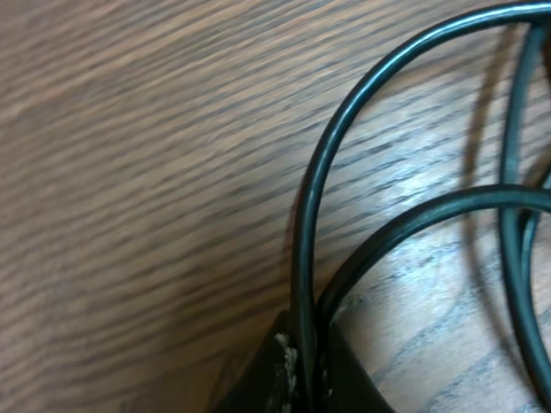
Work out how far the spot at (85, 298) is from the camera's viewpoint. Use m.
0.111 metres
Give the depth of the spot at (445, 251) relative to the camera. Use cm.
9.5 centimetres
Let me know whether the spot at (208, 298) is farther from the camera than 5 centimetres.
yes
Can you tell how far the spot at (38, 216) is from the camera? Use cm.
11.6 centimetres
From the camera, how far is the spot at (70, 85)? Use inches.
4.7 inches
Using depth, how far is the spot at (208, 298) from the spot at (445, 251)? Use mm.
66 millimetres
